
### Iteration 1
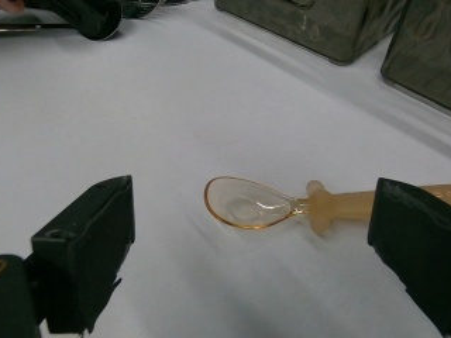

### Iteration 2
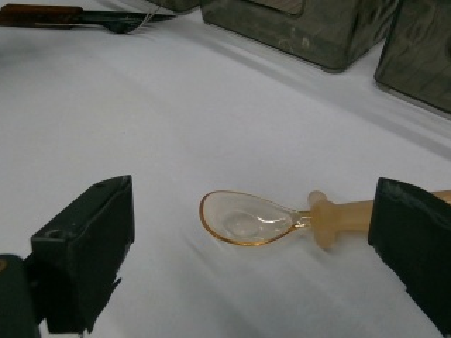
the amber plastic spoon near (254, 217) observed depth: 14.8 centimeters.
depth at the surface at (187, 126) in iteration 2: 19.6 centimeters.
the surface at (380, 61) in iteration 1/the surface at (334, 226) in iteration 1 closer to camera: The surface at (334, 226) in iteration 1.
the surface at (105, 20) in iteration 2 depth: 30.3 centimeters.
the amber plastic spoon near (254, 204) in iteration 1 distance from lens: 15.7 centimeters.
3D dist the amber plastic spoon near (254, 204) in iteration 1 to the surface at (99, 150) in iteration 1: 10.5 centimeters.
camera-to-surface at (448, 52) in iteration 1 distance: 16.5 centimeters.
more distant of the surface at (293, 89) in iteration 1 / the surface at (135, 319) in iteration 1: The surface at (293, 89) in iteration 1.
